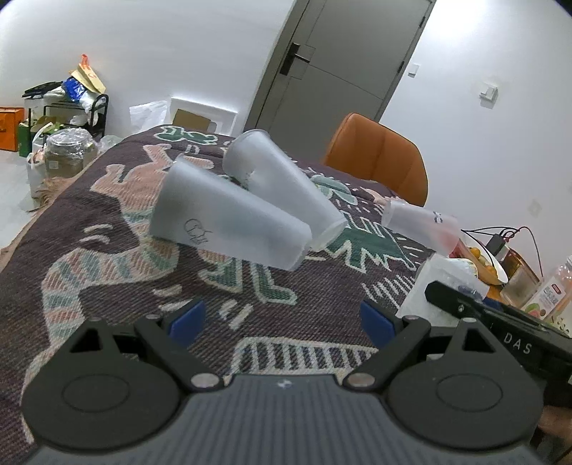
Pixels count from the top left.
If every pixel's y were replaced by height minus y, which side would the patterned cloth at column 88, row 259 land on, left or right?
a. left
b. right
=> a
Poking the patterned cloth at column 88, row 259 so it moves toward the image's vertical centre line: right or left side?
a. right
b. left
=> b
